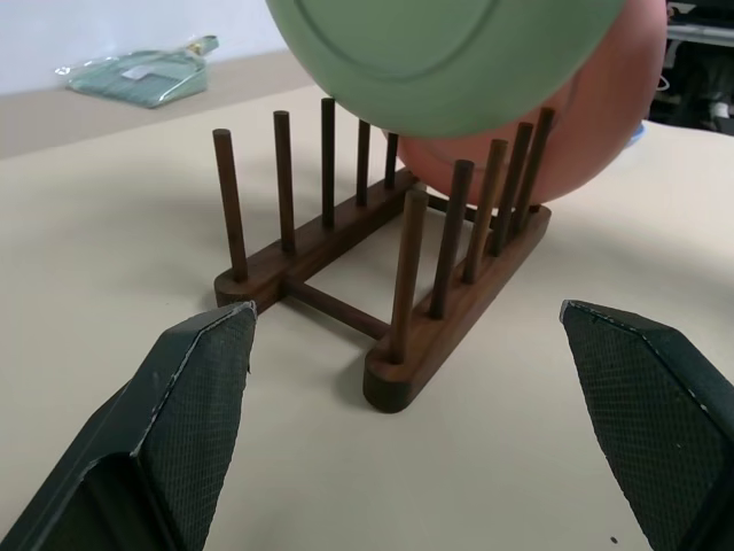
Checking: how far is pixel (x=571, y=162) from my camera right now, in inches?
10.8 inches
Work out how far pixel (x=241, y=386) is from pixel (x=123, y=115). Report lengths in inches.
20.3 inches
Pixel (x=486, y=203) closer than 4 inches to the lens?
nope
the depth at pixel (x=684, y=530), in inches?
2.5 inches
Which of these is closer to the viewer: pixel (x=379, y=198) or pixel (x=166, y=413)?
pixel (x=166, y=413)
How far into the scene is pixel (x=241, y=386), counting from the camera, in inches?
3.7 inches
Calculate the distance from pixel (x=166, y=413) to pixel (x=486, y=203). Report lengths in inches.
7.2 inches
